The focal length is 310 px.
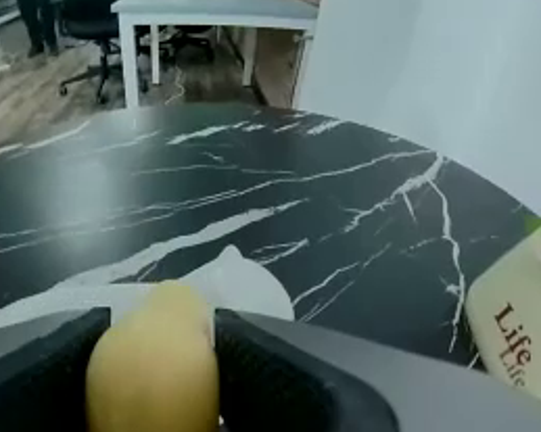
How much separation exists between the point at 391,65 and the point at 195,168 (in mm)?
374

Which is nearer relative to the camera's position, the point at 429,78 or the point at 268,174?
the point at 268,174

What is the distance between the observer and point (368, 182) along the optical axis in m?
0.346

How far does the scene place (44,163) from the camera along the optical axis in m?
0.265

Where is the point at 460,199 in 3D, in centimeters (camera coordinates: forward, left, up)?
(35.5, -21.4, 1.2)

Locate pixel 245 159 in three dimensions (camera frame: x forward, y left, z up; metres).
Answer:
(0.335, 0.025, 0.059)

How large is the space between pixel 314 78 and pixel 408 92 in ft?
1.149

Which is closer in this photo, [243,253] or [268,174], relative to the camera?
[243,253]

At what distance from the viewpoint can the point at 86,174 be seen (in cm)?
27.0

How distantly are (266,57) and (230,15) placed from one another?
916 millimetres

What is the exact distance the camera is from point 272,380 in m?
0.082

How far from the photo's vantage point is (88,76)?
5.983ft

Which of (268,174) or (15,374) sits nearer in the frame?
(15,374)

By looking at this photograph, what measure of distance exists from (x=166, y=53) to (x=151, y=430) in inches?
117.25

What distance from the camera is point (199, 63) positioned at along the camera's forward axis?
2.501m

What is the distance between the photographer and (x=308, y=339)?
8.8 cm

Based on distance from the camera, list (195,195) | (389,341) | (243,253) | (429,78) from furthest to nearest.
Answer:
(429,78) > (195,195) > (243,253) > (389,341)

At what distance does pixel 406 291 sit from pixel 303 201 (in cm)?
11.5

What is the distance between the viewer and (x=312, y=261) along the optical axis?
0.839ft

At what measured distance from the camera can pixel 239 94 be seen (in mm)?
2088

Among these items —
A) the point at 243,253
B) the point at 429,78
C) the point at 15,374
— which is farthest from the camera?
the point at 429,78

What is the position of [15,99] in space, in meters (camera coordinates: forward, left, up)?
(1.597, 1.728, 0.775)

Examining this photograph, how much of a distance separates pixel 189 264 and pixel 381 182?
22.5cm
